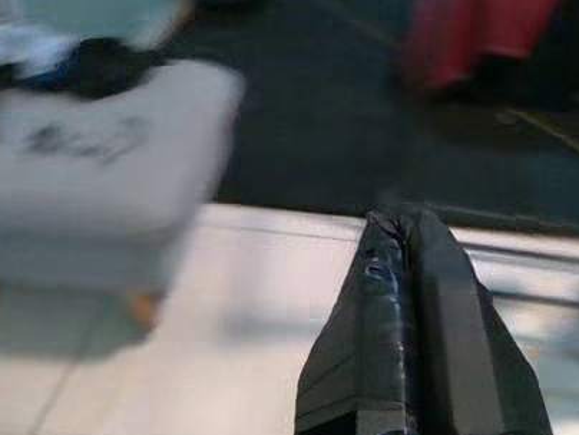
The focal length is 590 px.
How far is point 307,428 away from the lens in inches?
2.71

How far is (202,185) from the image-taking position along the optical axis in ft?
3.201

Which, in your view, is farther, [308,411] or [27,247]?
[27,247]

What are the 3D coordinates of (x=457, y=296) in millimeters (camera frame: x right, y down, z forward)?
(22, 10, 75)

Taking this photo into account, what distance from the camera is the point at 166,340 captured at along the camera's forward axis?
3.501ft

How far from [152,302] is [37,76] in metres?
0.430

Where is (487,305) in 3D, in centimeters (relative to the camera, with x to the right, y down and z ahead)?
(2.7, 1.2, 7.7)

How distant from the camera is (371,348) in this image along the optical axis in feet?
0.226

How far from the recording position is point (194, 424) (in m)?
0.946

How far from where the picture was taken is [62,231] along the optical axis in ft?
2.769

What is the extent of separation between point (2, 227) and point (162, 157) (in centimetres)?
24.2

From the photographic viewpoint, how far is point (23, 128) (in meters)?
0.941

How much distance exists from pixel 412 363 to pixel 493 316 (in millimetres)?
15

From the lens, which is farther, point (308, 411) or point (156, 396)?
point (156, 396)

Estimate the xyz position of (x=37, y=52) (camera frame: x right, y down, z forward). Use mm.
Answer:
(-432, -286, 1018)

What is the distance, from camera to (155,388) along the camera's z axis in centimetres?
99.3

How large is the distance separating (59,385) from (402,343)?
1.034 m

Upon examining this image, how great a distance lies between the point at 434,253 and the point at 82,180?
0.842 metres

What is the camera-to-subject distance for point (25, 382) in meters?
0.998

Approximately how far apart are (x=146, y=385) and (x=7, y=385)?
220 mm

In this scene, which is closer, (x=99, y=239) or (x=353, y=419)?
(x=353, y=419)
